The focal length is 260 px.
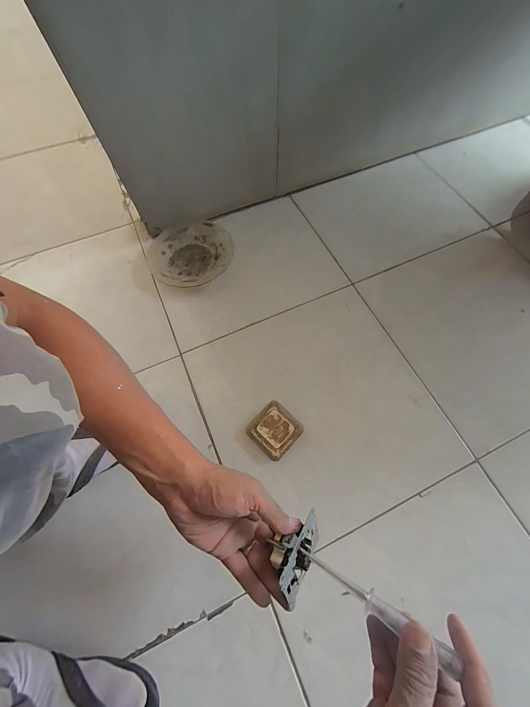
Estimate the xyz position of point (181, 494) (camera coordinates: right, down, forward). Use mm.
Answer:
(-78, 132, 245)

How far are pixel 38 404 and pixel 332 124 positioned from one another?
786 millimetres

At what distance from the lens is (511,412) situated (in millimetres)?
482

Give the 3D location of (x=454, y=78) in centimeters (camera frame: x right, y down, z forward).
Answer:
(42.3, -61.6, 58.8)

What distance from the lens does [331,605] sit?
381 millimetres

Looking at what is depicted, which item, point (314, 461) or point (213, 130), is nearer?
point (314, 461)

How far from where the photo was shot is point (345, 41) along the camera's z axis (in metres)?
0.498

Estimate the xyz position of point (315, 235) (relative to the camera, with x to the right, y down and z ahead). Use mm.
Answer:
(122, -283, 631)

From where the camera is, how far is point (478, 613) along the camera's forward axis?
14.87 inches

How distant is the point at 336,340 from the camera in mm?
538

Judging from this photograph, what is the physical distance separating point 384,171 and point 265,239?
39.1cm

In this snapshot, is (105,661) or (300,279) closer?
(105,661)

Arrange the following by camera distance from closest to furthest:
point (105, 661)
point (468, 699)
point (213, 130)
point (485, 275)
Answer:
point (468, 699)
point (105, 661)
point (213, 130)
point (485, 275)

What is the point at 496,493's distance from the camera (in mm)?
427

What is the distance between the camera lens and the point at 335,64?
1.698ft

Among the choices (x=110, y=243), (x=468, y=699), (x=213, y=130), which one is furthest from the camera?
(x=110, y=243)

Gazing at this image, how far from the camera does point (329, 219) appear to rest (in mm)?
666

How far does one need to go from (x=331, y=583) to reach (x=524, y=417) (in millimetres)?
445

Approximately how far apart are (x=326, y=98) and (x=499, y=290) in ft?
1.838

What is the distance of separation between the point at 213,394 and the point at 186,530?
0.271 m

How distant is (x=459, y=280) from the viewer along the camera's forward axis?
58.3cm

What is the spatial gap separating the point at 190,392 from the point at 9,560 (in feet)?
1.168

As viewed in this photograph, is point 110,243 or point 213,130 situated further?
point 110,243
